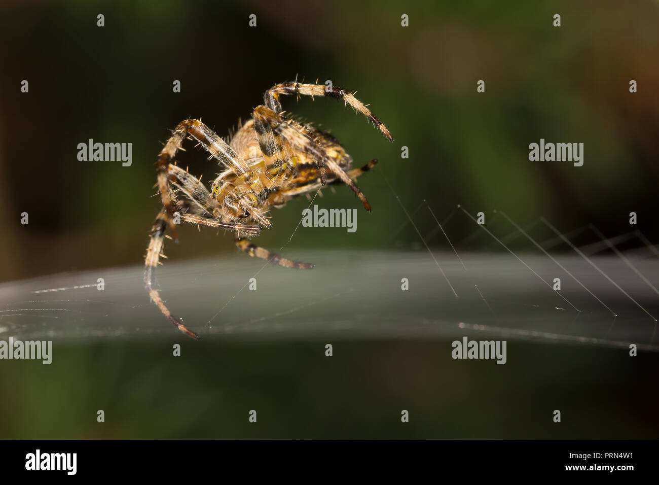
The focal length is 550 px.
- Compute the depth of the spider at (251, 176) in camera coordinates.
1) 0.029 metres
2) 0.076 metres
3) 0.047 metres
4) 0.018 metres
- 3)
